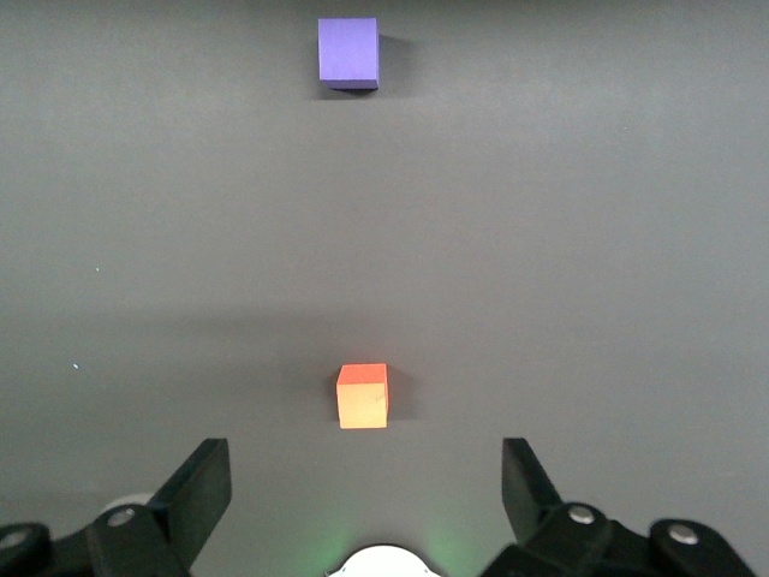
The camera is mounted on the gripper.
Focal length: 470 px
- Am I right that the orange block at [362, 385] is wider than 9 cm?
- No
